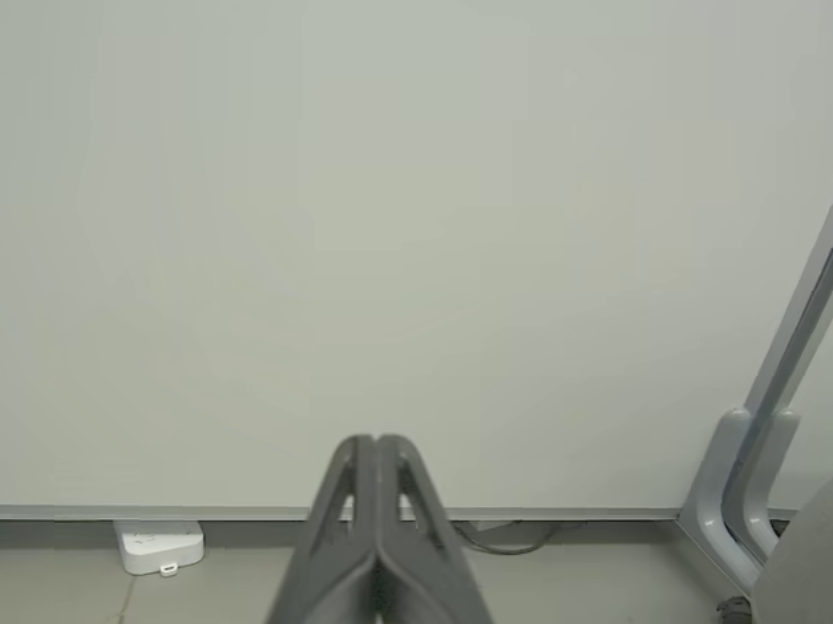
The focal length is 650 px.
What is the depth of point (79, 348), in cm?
64.4
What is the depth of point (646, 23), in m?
0.581
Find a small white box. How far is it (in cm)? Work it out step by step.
Location: (161, 546)
Edge pixels: (118, 547), (203, 549)
Apparent size = sqrt((203 - 118)^2 + (549 - 547)^2) = 85 px
True size: about 9.7 cm
Depth = focal length * true size / apparent size = 650 * 9.7 / 85 = 74.2 cm
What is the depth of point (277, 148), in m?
0.583
